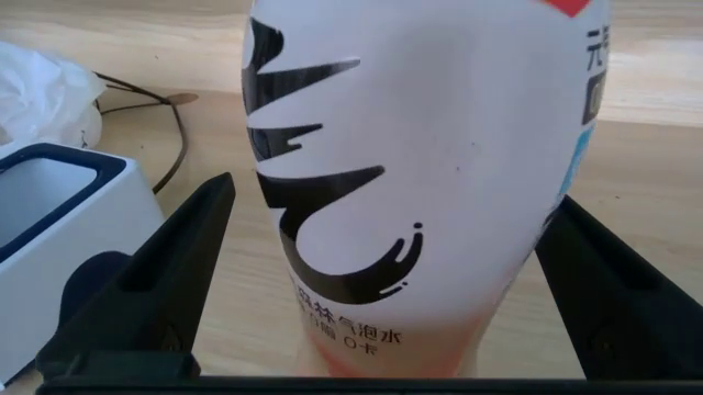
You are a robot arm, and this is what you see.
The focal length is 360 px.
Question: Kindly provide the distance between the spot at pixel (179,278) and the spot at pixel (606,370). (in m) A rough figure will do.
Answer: Best guess: 0.10 meters.

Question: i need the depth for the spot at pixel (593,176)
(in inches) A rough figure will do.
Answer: I'd say 12 inches.

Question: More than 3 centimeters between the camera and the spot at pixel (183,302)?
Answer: yep

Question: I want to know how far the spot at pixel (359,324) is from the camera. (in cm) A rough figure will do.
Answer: Roughly 7 centimeters from the viewpoint.

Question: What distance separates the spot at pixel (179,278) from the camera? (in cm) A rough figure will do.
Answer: Roughly 8 centimeters.

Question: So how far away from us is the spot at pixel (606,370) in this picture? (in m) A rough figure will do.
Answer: Somewhere near 0.08 meters.

